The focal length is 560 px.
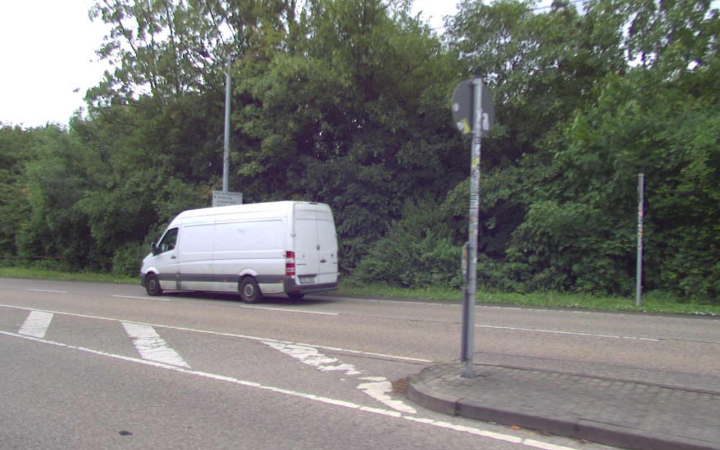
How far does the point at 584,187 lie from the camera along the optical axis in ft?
51.1

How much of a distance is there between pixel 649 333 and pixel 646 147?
18.9 feet

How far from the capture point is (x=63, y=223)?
1032 inches

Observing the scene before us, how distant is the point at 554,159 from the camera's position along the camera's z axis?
48.0 ft

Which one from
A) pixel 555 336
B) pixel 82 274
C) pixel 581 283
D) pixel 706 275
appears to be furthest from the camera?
pixel 82 274

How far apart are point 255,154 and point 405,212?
6211 mm

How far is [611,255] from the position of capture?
13880 mm

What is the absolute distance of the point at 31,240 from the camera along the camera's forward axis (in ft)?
104

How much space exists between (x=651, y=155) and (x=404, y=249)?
6.75 metres

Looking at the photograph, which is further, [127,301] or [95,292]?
[95,292]

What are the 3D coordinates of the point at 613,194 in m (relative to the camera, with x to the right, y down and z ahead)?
(5.95, -0.68, 13.46)

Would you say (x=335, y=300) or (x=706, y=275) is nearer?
(x=706, y=275)

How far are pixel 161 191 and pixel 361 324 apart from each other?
15.8 m

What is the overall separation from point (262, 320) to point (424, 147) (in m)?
8.68

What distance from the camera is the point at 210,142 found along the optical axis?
23.7 m

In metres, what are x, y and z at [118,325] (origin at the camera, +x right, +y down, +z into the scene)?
(-4.73, 1.90, 10.72)

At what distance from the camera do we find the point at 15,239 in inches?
1413

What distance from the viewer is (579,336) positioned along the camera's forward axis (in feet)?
28.0

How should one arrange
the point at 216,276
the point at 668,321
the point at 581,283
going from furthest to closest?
the point at 216,276, the point at 581,283, the point at 668,321

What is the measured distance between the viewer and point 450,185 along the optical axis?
19.3 meters

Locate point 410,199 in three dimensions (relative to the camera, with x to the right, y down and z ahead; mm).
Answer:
(1649, -819, 18660)

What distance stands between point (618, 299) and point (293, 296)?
7429 millimetres

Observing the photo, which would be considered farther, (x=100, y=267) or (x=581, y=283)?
(x=100, y=267)
